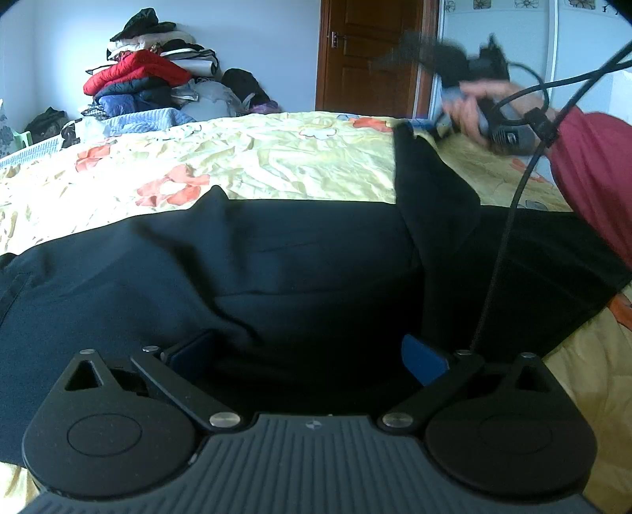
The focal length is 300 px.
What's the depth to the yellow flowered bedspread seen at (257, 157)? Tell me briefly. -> The yellow flowered bedspread seen at (257, 157) lies at roughly 0.38 metres from the camera.
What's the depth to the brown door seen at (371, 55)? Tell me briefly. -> The brown door seen at (371, 55) lies at roughly 2.06 metres from the camera.
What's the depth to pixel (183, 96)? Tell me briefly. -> Pixel (183, 96) lies at roughly 1.60 metres from the camera.
